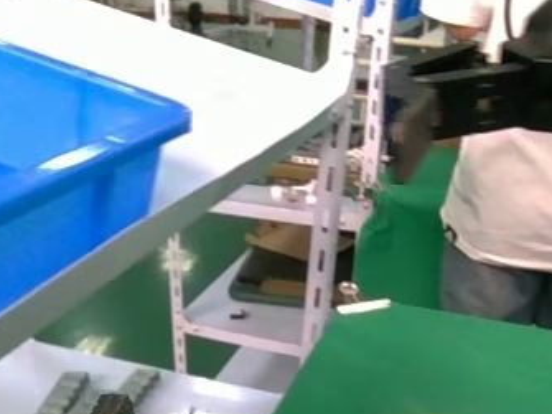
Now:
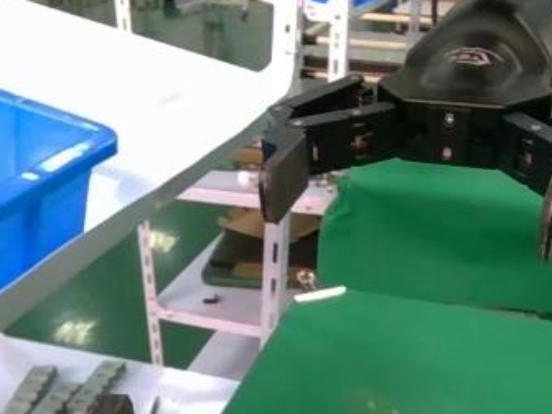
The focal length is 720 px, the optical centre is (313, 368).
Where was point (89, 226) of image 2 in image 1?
[154, 210]
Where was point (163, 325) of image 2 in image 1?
[189, 340]
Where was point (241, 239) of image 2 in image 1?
[268, 256]
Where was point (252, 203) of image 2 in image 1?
[285, 217]
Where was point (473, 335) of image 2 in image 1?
[525, 352]
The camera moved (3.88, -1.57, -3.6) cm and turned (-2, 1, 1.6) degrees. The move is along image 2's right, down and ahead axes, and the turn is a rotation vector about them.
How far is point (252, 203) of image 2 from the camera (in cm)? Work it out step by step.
Same point in image 1: (285, 217)
Lens distortion: small
Without the rotation = (285, 217) rotated by (2, -1, -1.6) degrees = (268, 191)
Parallax in x = 268 - 252 = 16 px
Pixels from centre = 268 - 313 = -45 px
Depth = (focal length · move right - pixels from centre · move ahead) / parallax = (720 · 3.88 - (-45) · (-3.6)) / 16 = (2793.6 - 162) / 16 = 2631.6 / 16 = 164.5 cm
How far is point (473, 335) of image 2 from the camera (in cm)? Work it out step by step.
Same point in image 1: (525, 352)
Lens distortion: small
Without the rotation = (525, 352) rotated by (2, -1, -1.6) degrees = (511, 321)
Parallax in x = 511 - 473 = 38 px
Pixels from centre = 511 - 313 = 198 px
Depth = (focal length · move right - pixels from centre · move ahead) / parallax = (720 · 3.88 - 198 · (-3.6)) / 38 = (2793.6 - (-712.8)) / 38 = 3506.4 / 38 = 92.3 cm
